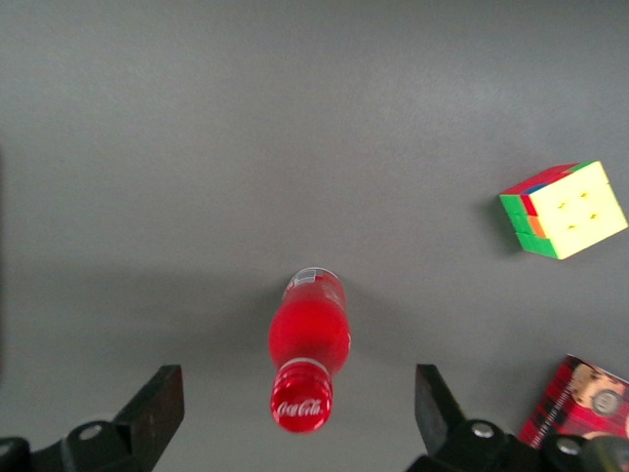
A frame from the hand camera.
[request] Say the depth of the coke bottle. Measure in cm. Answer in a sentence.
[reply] That's 21.6 centimeters.
